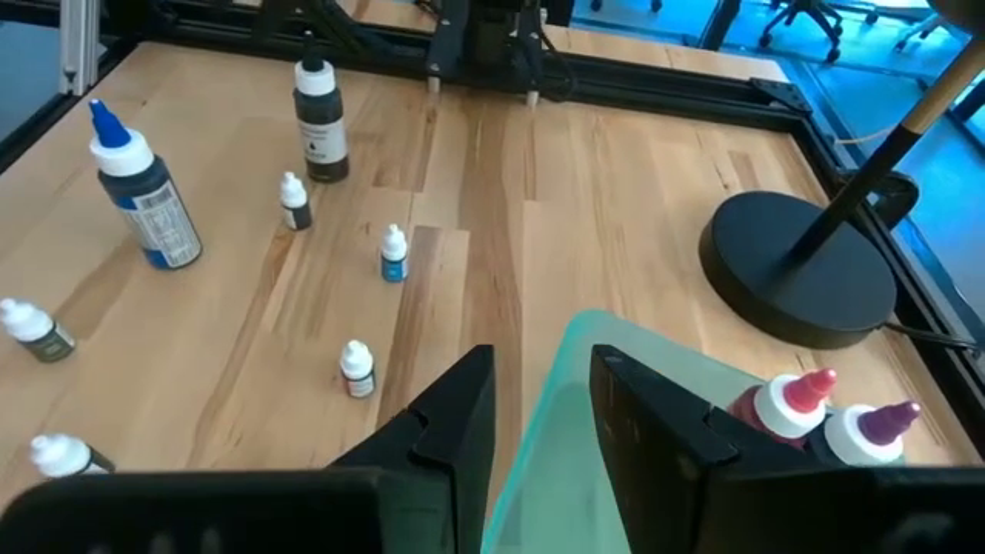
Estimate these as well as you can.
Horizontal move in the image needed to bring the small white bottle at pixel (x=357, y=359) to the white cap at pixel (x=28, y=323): left.
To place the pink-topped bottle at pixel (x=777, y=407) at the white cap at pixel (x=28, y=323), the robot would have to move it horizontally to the left in the image.
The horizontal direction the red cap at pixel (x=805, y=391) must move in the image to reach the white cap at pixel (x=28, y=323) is left.
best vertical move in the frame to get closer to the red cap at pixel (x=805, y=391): down
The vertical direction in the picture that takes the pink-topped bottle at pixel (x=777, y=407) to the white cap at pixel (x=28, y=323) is up.
